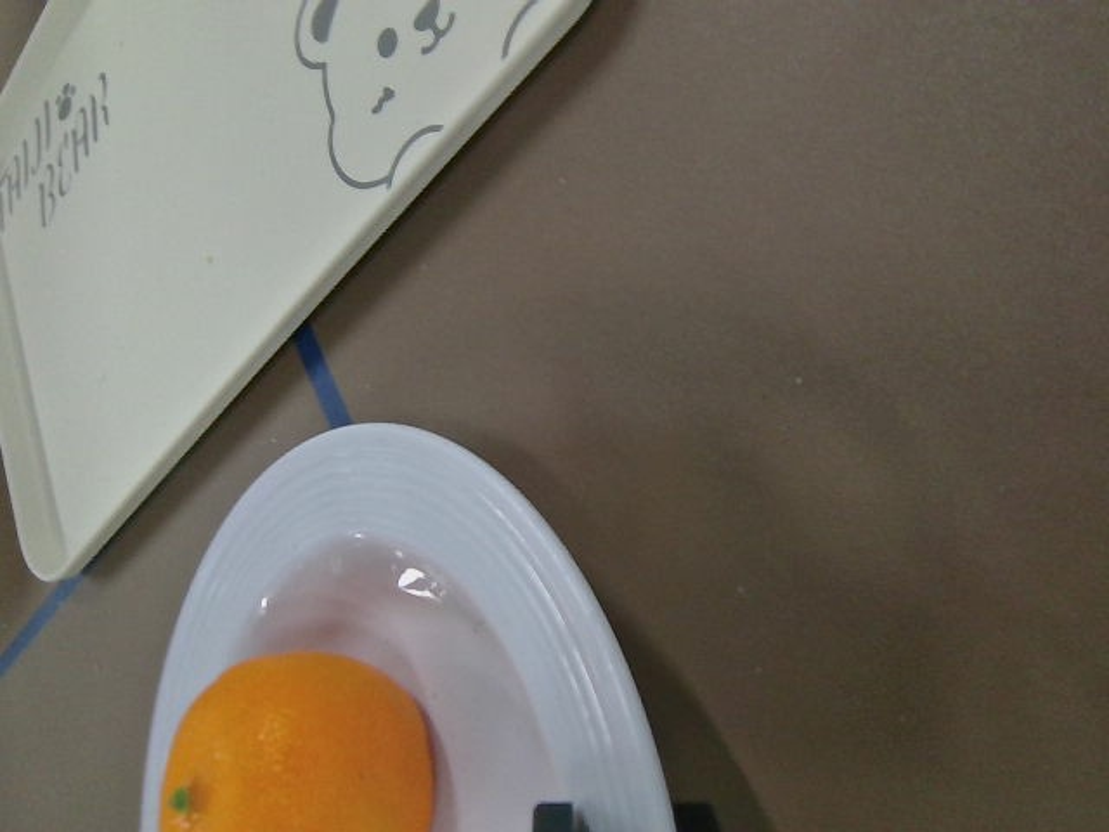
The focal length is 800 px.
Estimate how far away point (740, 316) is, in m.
0.183
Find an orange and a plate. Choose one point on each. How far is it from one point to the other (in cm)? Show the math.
Orange: pixel (298, 741), depth ≈ 17.7 cm
Plate: pixel (383, 550), depth ≈ 19.9 cm
Gap across the image ≈ 4.1 cm
Depth gap = 19.9 − 17.7 = 2.2 cm
Distance = √(gap across the image² + depth gap²) = √(4.1² + 2.2²) = 4.7 cm
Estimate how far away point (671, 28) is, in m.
0.198
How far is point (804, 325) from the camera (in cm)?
17.4
